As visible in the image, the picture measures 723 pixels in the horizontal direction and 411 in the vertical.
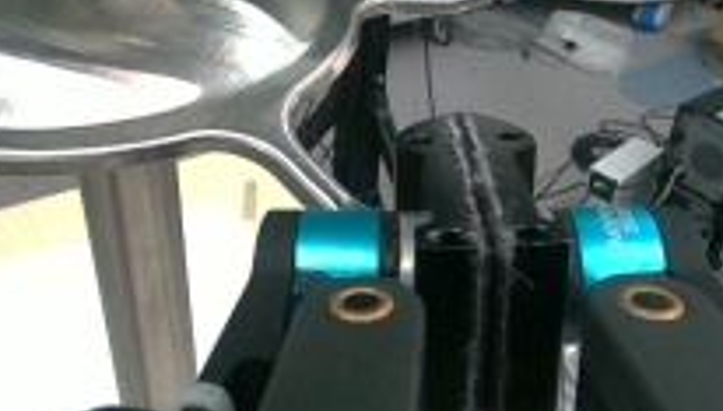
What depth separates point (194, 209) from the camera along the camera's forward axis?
713 millimetres

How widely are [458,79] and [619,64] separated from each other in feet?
1.834

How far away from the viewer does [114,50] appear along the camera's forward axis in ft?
0.390

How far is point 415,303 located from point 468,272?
0.050ft

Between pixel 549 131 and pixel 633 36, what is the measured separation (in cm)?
77.4

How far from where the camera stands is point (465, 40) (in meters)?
2.530

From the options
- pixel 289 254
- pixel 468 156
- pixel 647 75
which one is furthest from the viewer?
pixel 647 75

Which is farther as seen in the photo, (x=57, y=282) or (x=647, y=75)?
(x=647, y=75)

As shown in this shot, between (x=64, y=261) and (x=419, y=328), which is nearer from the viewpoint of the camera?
(x=419, y=328)

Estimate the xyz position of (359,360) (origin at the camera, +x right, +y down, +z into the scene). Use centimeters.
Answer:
(0.0, 1.3, 6.4)

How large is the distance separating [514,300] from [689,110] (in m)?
1.581

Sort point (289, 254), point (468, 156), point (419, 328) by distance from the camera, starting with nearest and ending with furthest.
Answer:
point (419, 328) → point (289, 254) → point (468, 156)

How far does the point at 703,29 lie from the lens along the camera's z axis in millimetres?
2703

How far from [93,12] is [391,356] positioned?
0.086m

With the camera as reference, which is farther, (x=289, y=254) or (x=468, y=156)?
(x=468, y=156)

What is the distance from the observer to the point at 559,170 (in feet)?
6.412

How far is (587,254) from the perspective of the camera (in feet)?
0.282

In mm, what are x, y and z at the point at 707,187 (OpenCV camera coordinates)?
(706, -37, 1537)

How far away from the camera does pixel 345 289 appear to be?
73 millimetres

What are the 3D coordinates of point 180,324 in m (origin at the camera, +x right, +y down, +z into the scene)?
(-0.041, 0.027, 0.175)

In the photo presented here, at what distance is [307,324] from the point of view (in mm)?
68

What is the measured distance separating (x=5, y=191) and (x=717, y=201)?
1.550m

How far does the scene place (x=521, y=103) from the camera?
222.2 cm
